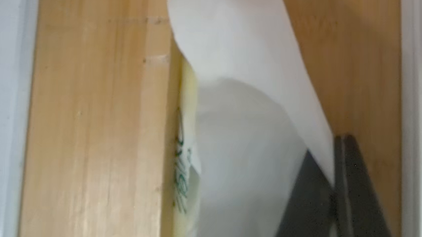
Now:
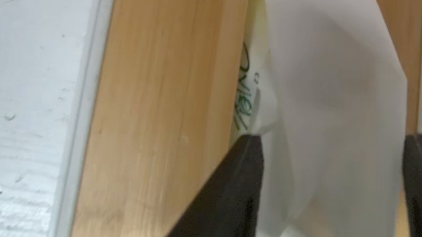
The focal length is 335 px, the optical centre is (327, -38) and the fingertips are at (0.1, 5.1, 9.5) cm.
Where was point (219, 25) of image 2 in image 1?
[138, 98]
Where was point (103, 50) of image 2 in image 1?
[25, 136]
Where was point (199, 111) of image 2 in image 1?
[122, 195]
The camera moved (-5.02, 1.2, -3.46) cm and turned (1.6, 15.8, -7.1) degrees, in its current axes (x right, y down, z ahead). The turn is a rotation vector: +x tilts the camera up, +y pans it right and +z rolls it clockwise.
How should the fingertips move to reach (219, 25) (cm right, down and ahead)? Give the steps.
Same point in image 1: (138, 98)
Lens distortion: small
Without the rotation = (138, 98) rotated by (-1.6, -15.8, 7.1) degrees = (-37, 107)
Disparity in x = -37 - 219 = -256 px
Pixels from centre = -37 - 327 = -364 px
Depth = (focal length * move right - pixels from centre * move ahead) / disparity = (335 * (-5.02) - (-364) * (-3.46)) / (-256) = (-1681.7 - 1259.44) / (-256) = -2941.14 / (-256) = 11.5 cm
Right of the camera: about -3.7 cm
Down from the camera: about 2.0 cm
Offset = (right, down, depth) - fingertips = (-3.7, 2.0, 11.5) - (0.1, 5.1, 9.5) = (-3.8, -3.1, 2.0) cm
Is that point where the fingertips would close? no
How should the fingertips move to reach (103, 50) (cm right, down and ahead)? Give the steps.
Same point in image 1: (25, 136)
Lens distortion: small
Without the rotation = (25, 136) rotated by (-1.6, -15.8, 7.1) degrees = (-249, 161)
Disparity in x = -249 - 103 = -352 px
Pixels from centre = -249 - 327 = -576 px
Depth = (focal length * move right - pixels from centre * move ahead) / disparity = (335 * (-5.02) - (-576) * (-3.46)) / (-352) = (-1681.7 - 1992.96) / (-352) = -3674.66 / (-352) = 10.4 cm
Right of the camera = (x - centre x) * depth / focal length = (103 - 327) * 10.4 / 335 = -7.0 cm
Down from the camera = (y - centre y) * depth / focal length = (50 - (-38)) * 10.4 / 335 = 2.7 cm
Offset = (right, down, depth) - fingertips = (-7.0, 2.7, 10.4) - (0.1, 5.1, 9.5) = (-7.1, -2.4, 0.9) cm
Is that point where the fingertips would close? no
